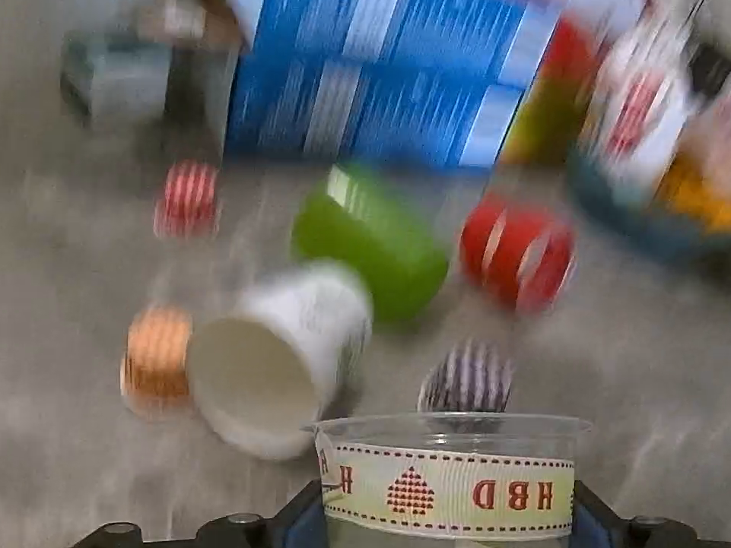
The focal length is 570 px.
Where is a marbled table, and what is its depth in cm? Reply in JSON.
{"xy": [674, 470], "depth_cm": 33.9}
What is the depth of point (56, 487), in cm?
19.9
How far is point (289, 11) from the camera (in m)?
0.385
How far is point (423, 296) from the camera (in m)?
0.346
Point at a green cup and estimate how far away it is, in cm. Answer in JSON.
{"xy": [370, 242], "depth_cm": 32.4}
